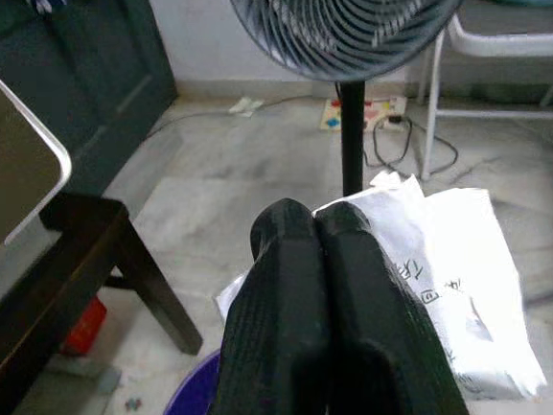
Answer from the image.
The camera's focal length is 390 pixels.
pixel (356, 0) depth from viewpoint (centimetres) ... 39
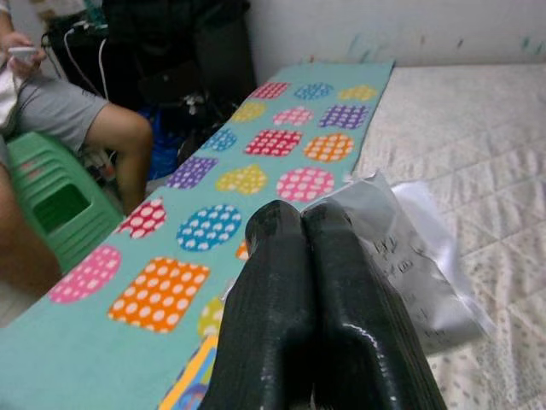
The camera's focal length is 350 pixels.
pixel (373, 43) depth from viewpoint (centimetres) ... 126
